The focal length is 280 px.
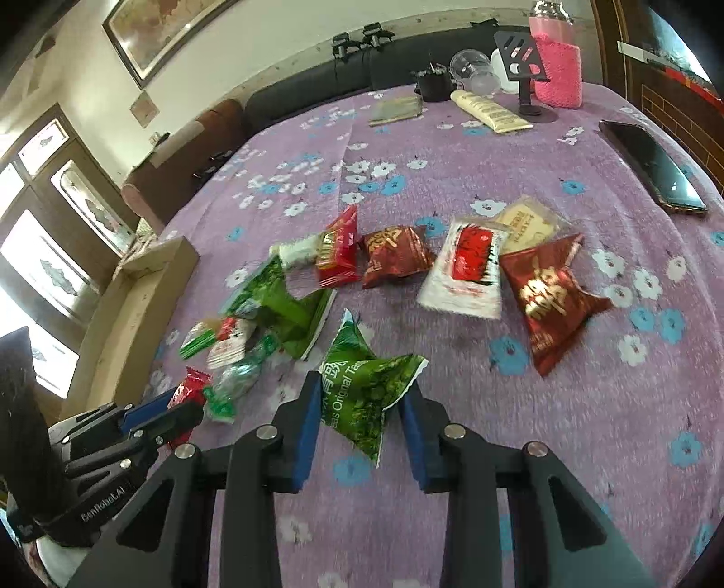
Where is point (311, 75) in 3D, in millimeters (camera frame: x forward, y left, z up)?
(1060, 257, 1203)

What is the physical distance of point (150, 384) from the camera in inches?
8.34

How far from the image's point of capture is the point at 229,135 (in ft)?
4.358

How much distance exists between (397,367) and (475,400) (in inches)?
1.86

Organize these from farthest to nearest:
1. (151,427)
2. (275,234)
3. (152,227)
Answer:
(152,227), (275,234), (151,427)

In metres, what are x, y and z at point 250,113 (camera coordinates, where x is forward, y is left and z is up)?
(1.276, 0.658, 1.153)

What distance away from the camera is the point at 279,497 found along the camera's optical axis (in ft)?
0.394

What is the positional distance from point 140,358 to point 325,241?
0.714 ft

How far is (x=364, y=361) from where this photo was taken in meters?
0.116

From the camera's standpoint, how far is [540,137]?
212 millimetres

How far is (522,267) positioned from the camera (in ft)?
0.408

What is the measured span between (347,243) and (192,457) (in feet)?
0.520

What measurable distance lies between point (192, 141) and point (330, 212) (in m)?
1.493

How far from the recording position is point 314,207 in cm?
26.4

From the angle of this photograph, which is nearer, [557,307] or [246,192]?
[557,307]

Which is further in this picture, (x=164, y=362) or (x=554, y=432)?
(x=164, y=362)

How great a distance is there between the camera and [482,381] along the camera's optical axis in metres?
0.123

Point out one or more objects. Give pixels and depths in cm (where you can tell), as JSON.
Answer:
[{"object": "booklet", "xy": [396, 109], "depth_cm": 36.1}, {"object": "dark red bag", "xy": [550, 294], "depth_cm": 10.4}, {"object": "phone", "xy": [652, 168]}, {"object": "red label", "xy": [469, 272], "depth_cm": 13.4}, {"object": "green pea snack bag", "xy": [364, 391], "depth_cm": 10.7}, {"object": "black stand", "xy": [525, 92]}]
